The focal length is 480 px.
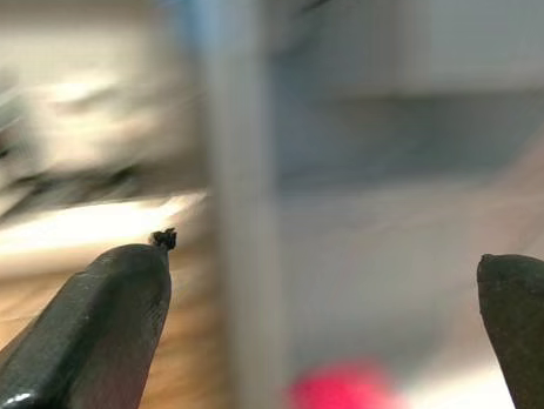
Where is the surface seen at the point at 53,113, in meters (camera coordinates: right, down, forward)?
(-0.394, -0.163, 0.874)

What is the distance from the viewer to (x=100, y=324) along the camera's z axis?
0.222ft

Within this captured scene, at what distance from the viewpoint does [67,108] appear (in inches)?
34.51

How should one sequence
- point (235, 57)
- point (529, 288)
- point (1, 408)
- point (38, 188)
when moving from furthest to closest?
point (38, 188) → point (235, 57) → point (529, 288) → point (1, 408)

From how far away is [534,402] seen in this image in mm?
78

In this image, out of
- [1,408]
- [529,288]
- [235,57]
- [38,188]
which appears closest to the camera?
[1,408]

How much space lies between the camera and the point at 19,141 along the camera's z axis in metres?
0.894

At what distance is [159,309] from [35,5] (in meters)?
0.934

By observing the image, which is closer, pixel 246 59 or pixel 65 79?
pixel 246 59

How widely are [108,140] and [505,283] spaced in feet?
2.966

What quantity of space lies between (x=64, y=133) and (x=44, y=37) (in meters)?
0.172

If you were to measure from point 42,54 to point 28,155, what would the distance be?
185mm

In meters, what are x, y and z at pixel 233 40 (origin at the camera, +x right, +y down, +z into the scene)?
(-0.016, -0.065, 0.193)

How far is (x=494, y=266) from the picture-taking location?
0.095 m

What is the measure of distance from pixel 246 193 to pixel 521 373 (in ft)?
0.467

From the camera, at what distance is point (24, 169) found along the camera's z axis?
905mm

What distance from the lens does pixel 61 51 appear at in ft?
2.869

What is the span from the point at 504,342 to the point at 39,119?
0.930 meters

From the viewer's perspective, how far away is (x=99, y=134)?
2.950 ft

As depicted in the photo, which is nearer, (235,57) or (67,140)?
(235,57)

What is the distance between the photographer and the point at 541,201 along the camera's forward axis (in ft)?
1.552

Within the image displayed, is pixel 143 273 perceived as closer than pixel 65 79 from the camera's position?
Yes

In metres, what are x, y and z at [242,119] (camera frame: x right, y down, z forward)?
(-0.012, -0.035, 0.201)
